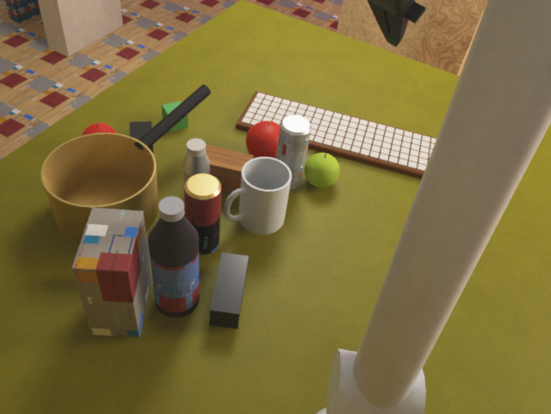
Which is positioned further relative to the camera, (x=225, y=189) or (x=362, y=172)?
(x=362, y=172)

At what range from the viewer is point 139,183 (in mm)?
904

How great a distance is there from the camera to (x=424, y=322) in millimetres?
384

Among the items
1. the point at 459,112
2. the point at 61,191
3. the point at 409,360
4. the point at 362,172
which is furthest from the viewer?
the point at 362,172

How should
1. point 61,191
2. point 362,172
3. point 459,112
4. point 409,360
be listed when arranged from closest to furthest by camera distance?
point 459,112 < point 409,360 < point 61,191 < point 362,172

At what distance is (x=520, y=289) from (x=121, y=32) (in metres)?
2.24

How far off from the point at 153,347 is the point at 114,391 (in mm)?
75

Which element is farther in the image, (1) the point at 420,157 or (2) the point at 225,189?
(1) the point at 420,157

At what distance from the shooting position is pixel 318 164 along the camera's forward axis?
91.1cm

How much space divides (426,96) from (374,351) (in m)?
0.91

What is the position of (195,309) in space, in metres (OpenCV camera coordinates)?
(-0.117, 0.149, 0.745)

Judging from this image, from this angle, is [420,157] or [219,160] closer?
[219,160]

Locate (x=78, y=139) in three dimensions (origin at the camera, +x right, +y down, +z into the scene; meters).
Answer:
(-0.321, -0.110, 0.835)

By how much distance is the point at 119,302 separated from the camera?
64.1 centimetres

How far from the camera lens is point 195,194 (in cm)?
71.9

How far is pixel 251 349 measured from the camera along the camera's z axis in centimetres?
71.1

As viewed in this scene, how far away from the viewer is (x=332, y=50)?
130.4 cm

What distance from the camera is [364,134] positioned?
1.05 meters

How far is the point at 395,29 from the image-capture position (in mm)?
666

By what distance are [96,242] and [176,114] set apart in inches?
13.16

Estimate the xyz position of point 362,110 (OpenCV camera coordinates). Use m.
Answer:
(0.194, -0.213, 1.135)

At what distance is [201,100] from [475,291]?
1.857ft

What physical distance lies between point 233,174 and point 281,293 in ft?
0.74
